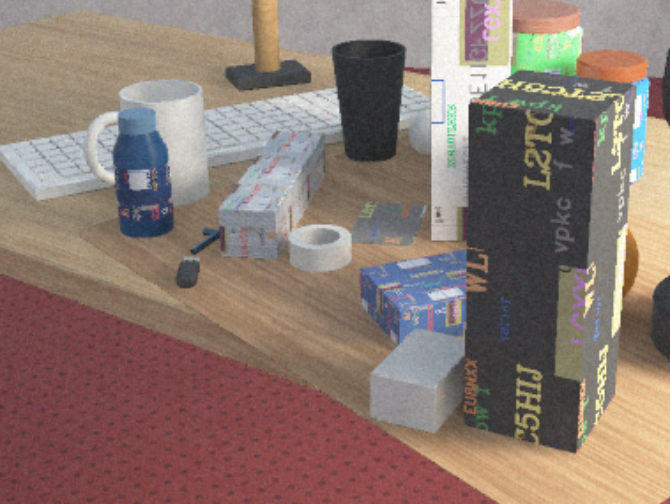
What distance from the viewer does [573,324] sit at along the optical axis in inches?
26.46

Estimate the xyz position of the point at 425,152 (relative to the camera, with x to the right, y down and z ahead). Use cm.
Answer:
(8.5, -9.4, 115.7)

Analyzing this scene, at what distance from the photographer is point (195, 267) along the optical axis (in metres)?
0.930

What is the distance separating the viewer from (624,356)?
0.806m

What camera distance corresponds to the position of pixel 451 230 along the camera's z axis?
0.981 meters

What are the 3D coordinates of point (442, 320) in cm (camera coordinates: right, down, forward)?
(7.3, 4.7, 82.8)

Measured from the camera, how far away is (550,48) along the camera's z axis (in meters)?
1.102

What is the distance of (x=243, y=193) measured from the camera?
3.214 ft

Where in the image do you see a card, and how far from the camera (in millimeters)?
(388, 223), 1020 millimeters

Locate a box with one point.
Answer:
(418, 294)

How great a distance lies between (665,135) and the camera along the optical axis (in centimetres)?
121.1

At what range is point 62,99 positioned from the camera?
136.6 centimetres
